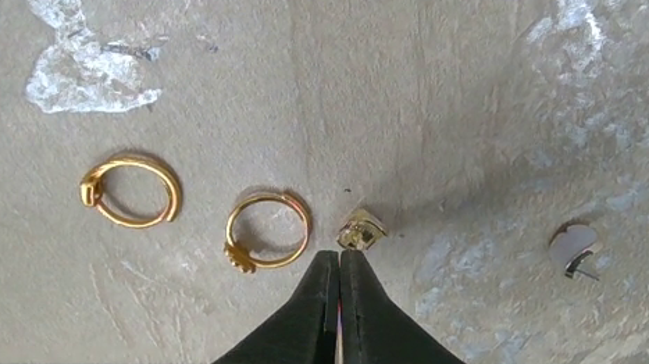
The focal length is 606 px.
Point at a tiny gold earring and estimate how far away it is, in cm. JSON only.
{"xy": [362, 229], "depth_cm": 15.5}
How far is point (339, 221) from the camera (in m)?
0.157
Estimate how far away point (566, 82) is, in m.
0.133
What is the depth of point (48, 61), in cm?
14.2
